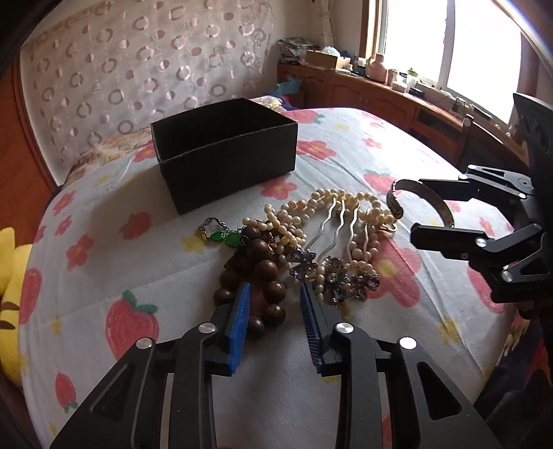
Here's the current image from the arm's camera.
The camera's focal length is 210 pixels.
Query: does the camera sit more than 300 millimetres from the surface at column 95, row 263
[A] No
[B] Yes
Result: A
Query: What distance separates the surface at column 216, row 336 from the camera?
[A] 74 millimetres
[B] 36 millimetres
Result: A
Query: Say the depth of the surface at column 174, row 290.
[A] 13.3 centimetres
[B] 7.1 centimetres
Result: A
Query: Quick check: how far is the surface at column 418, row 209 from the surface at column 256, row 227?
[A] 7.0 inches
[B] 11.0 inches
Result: A
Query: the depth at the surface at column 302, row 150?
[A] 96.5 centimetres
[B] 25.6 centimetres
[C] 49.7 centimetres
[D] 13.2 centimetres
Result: B
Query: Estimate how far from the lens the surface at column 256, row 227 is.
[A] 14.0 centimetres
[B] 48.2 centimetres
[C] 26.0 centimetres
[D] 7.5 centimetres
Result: A
